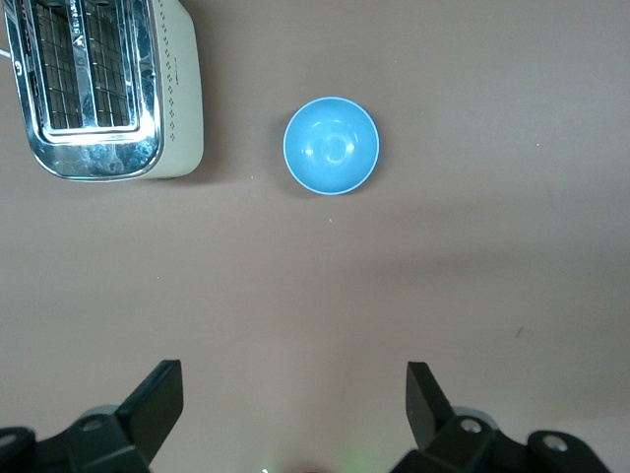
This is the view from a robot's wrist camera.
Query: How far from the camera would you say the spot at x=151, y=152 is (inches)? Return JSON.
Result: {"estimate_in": 16.5}
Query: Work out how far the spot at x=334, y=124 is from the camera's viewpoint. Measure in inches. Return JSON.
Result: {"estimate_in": 22.2}
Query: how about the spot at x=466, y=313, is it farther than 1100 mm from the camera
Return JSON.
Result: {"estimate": false}
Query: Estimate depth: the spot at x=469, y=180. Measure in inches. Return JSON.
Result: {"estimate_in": 23.5}
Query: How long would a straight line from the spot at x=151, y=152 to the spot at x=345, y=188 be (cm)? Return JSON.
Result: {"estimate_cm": 26.4}
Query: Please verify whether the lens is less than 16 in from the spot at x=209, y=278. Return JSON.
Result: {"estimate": false}
